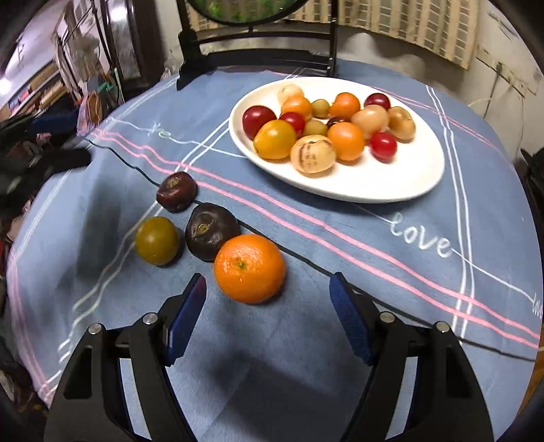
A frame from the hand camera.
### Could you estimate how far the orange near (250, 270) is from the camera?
About 11.9 cm

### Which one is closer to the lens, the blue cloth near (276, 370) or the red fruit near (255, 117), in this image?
The blue cloth

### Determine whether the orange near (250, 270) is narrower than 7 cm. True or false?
True

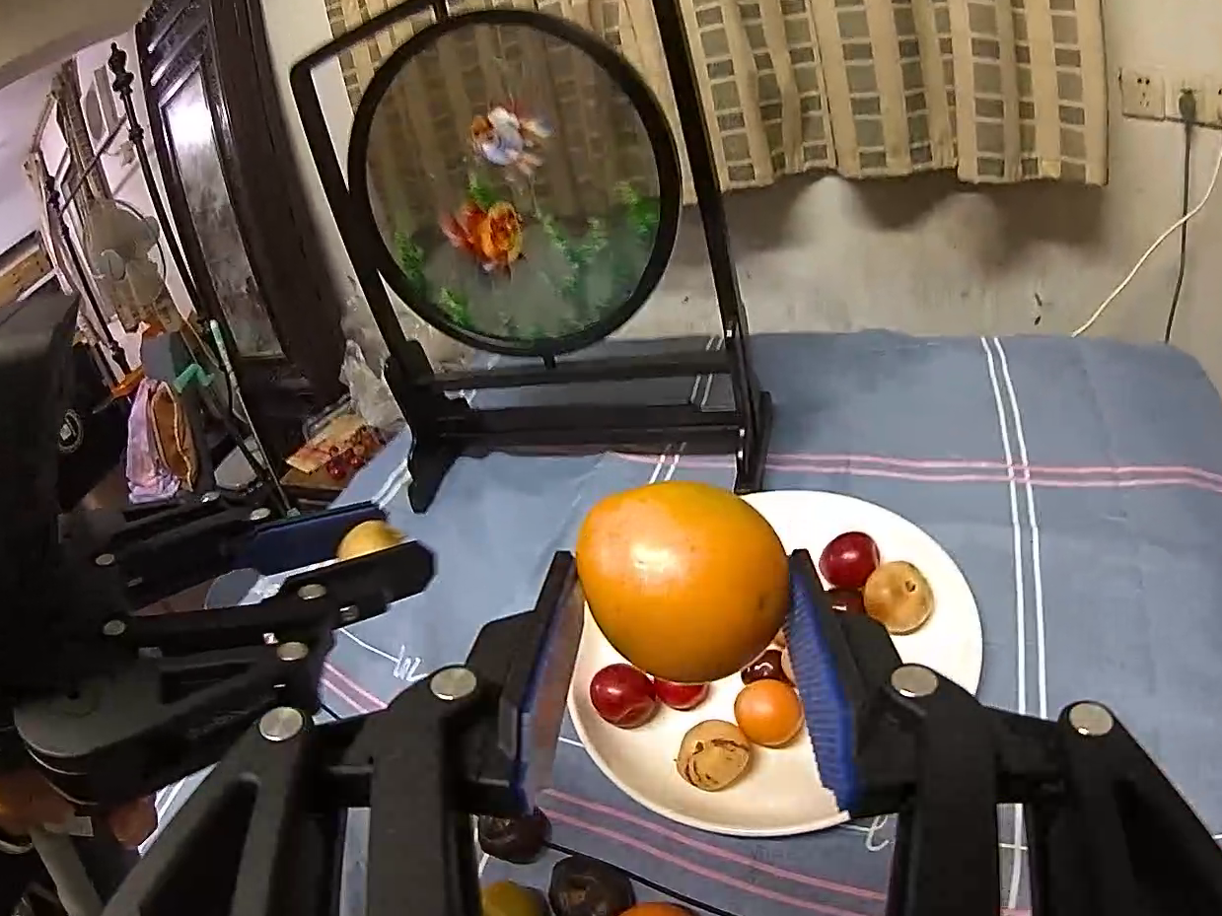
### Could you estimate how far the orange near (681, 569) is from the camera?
About 10.3 cm

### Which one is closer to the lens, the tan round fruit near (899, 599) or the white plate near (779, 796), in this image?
The white plate

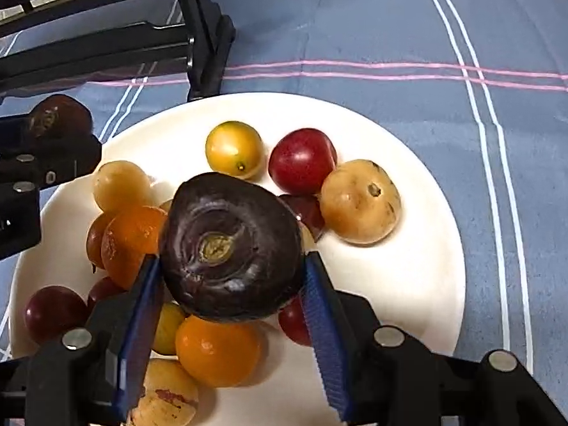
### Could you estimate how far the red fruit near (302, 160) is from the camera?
About 21.9 cm

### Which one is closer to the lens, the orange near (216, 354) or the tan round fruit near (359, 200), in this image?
The orange

